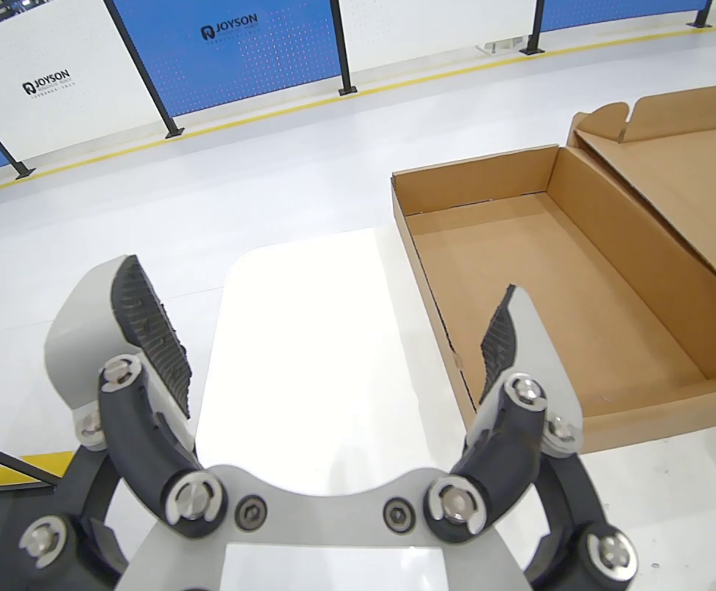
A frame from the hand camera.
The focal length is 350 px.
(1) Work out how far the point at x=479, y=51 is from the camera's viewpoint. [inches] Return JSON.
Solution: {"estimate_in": 95.8}
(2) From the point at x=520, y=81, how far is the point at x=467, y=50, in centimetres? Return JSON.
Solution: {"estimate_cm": 52.5}
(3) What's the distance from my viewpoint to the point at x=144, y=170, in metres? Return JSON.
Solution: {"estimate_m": 2.053}
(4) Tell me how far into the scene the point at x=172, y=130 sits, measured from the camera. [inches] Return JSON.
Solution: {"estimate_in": 89.3}
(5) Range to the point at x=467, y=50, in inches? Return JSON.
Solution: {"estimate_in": 94.8}
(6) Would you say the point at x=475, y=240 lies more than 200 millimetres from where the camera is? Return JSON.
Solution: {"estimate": true}
